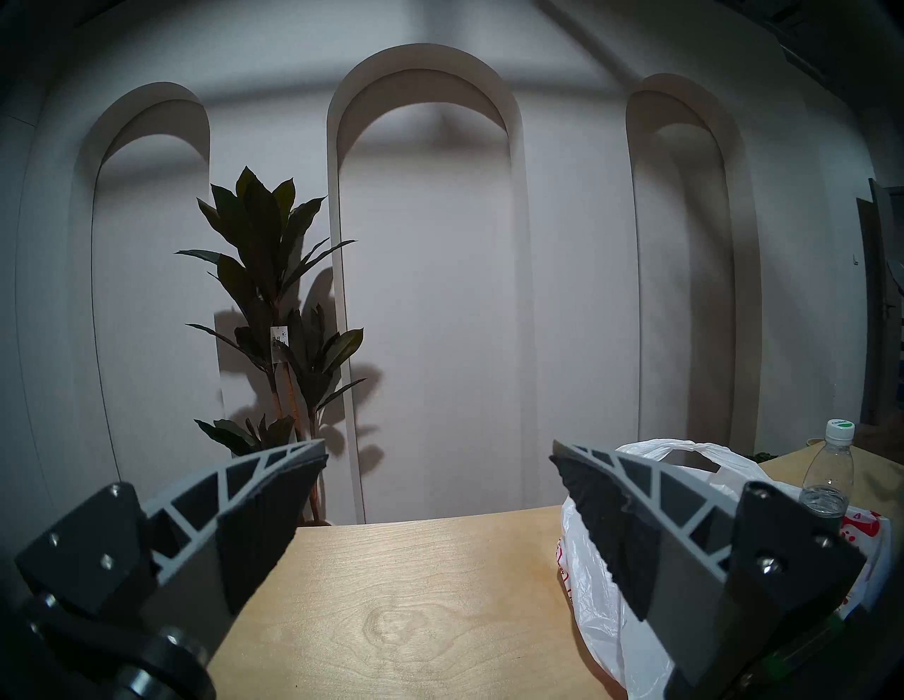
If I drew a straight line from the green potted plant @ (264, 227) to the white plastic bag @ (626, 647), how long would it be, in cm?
Somewhere around 120.8 cm.
